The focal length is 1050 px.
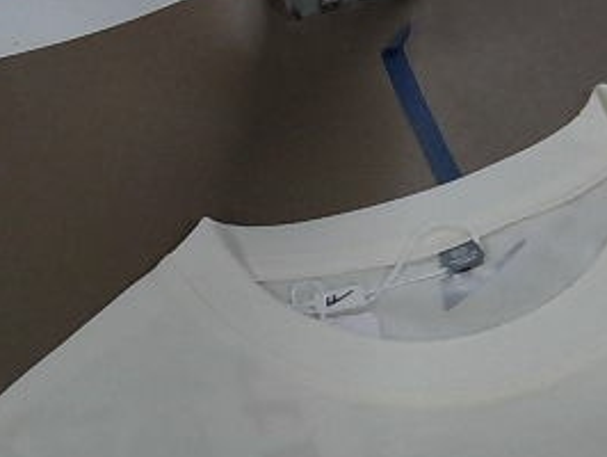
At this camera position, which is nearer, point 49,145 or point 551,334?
point 551,334

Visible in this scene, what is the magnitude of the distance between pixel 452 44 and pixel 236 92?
9.5cm

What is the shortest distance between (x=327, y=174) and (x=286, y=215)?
0.083 feet

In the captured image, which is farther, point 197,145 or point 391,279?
point 197,145

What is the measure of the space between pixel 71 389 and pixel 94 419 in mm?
15

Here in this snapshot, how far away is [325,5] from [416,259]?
130 millimetres

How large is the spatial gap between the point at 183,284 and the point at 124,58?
12.5 cm

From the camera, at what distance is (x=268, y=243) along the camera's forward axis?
0.404 meters

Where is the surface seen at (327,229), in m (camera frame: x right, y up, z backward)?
(0.009, 0.000, -0.407)

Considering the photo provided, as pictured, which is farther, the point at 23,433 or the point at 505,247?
the point at 505,247

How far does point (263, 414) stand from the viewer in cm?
36.4

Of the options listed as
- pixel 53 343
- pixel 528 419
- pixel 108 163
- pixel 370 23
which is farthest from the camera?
pixel 370 23

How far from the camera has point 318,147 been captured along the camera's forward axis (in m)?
0.432

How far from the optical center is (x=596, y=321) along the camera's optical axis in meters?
0.380

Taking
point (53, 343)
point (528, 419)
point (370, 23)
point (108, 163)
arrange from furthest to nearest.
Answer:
1. point (370, 23)
2. point (108, 163)
3. point (53, 343)
4. point (528, 419)

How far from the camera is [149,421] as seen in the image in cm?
36.5

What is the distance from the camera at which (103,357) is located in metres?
0.381

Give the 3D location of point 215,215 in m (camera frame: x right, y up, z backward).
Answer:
(-0.035, 0.005, -0.415)

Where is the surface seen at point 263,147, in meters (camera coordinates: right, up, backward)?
(-0.017, 0.033, -0.433)

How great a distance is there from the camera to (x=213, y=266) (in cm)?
39.7

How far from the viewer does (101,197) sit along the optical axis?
423 millimetres

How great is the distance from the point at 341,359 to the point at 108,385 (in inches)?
3.29

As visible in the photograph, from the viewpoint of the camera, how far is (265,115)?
442 mm
